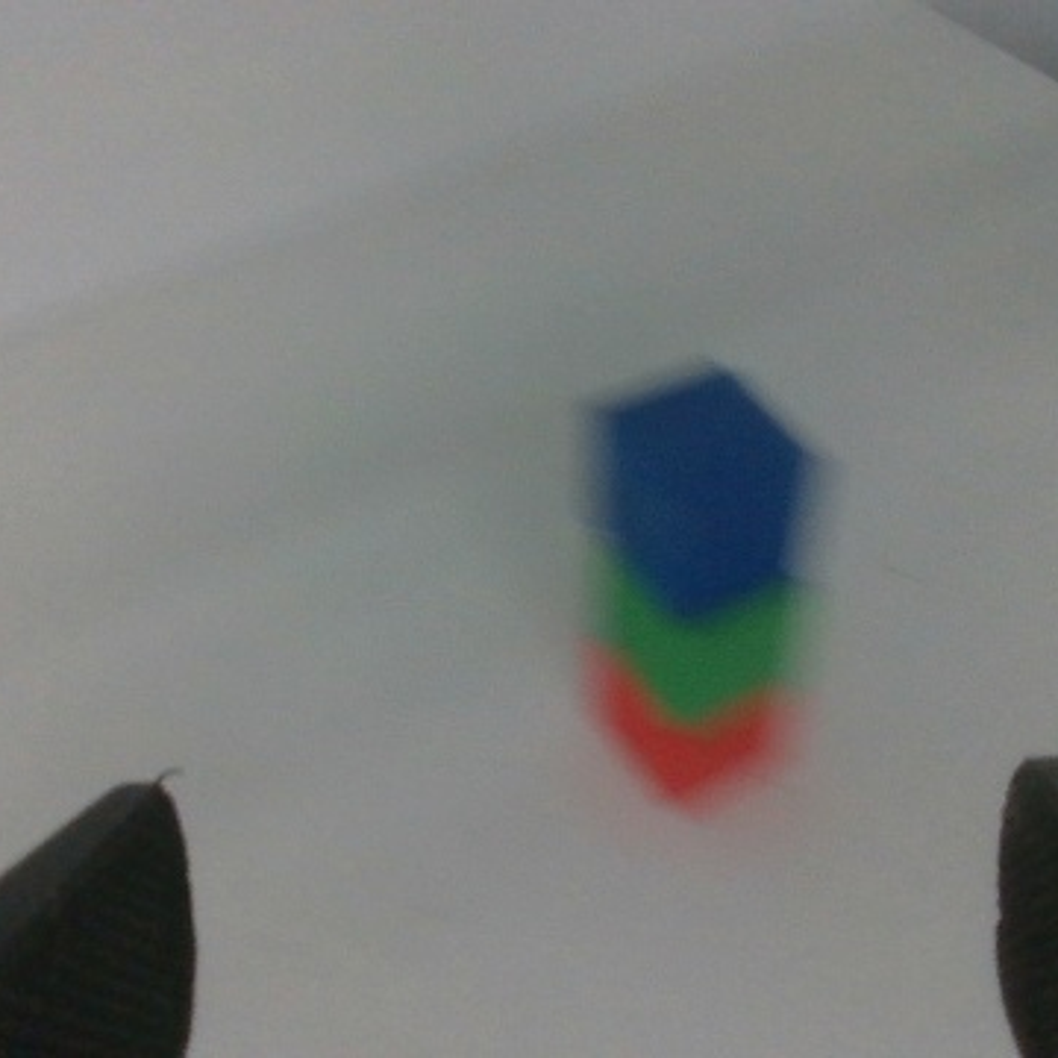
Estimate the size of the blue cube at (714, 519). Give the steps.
Physical span ≈ 6.8 cm
Endpoints: (666, 387), (743, 597)
Span in the image = √((743 - 666)² + (597 - 387)²) = 224 px
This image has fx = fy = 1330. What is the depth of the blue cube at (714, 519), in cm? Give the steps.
Depth = focal length × physical span / span in the image = 1330 × 6.8 / 224 = 40.4 cm
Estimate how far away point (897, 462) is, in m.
0.610
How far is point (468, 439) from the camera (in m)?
0.636
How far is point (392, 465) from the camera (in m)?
0.622
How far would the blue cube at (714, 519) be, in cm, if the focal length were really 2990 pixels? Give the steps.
Depth = focal length × physical span / span in the image = 2990 × 6.8 / 224 = 90.8 cm
